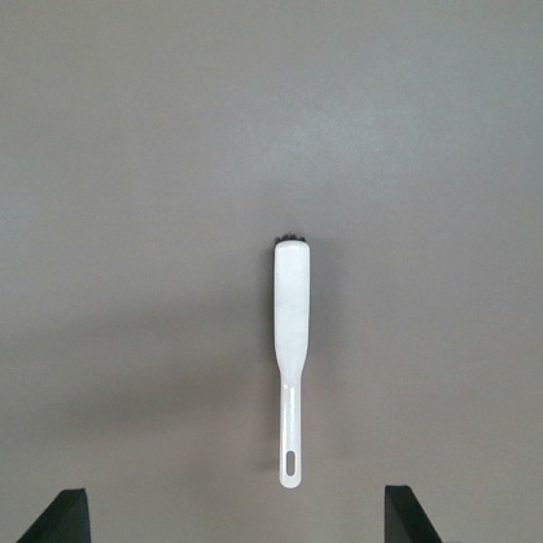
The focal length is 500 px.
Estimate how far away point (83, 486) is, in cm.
66.0
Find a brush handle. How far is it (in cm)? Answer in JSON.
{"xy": [290, 388], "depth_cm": 58.2}
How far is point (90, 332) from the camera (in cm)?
61.6
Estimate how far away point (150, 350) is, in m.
0.620
